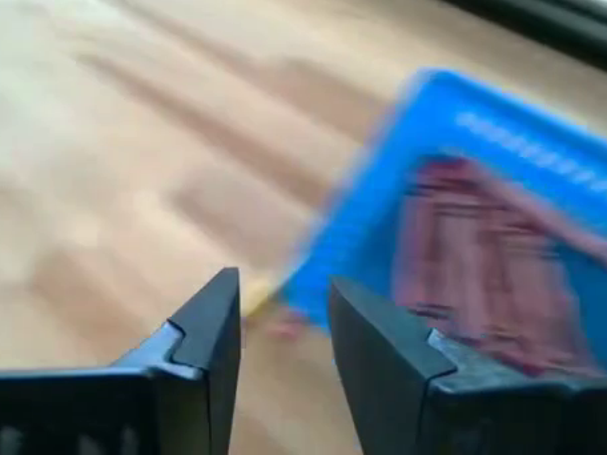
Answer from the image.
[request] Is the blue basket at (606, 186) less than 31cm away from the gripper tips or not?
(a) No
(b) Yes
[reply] (b)
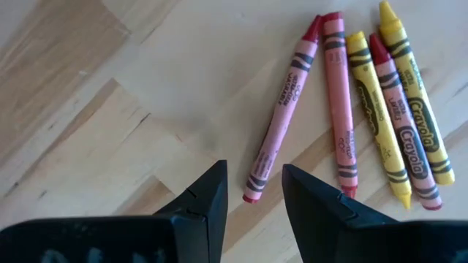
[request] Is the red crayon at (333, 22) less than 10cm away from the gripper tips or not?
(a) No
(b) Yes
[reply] (b)
